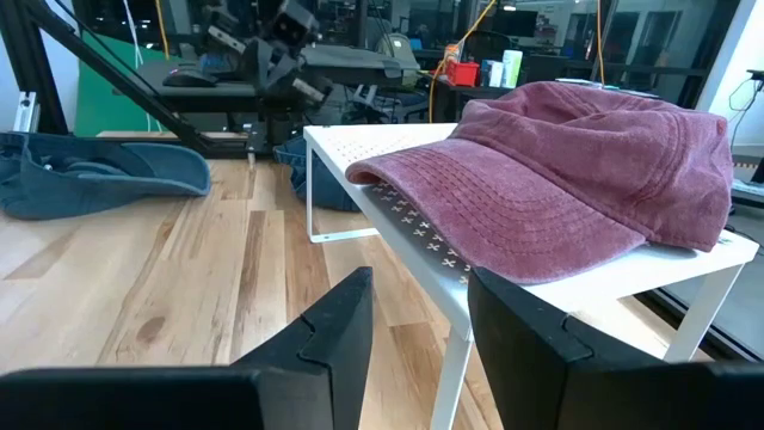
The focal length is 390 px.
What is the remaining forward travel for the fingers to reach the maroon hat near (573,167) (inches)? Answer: 4.2 in more.
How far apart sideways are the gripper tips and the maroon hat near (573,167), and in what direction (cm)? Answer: Close to 8.8 cm right.
